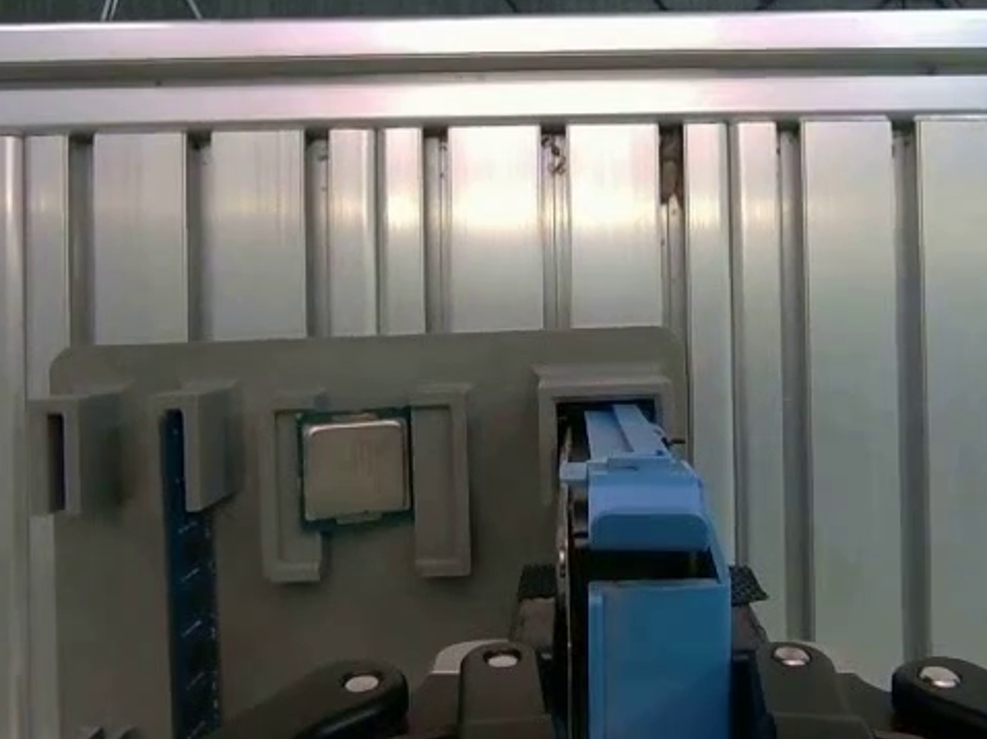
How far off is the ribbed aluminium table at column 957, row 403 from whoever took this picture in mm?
279 millimetres
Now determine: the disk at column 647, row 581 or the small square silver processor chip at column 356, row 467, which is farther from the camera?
The small square silver processor chip
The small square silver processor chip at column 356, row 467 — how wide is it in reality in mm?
32 millimetres
